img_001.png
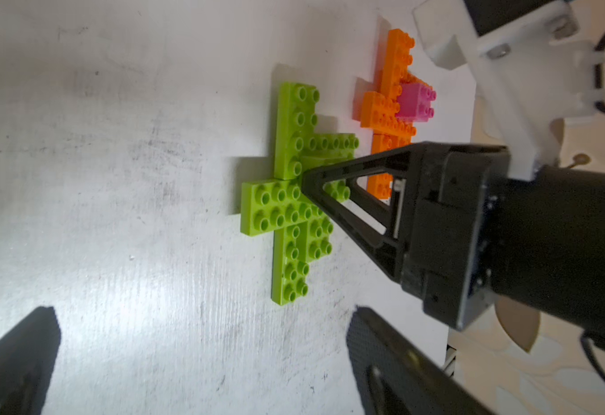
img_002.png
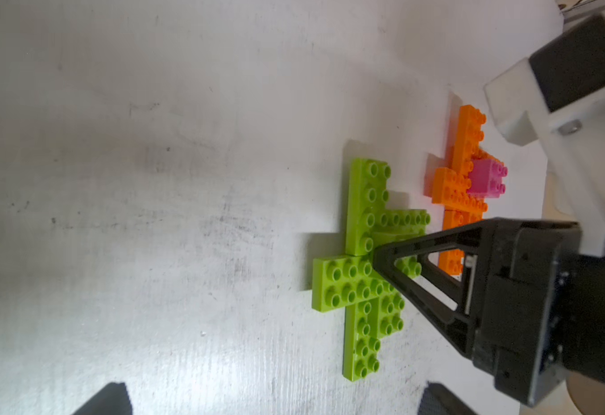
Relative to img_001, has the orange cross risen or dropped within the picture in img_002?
dropped

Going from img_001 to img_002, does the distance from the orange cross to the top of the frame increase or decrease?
increase

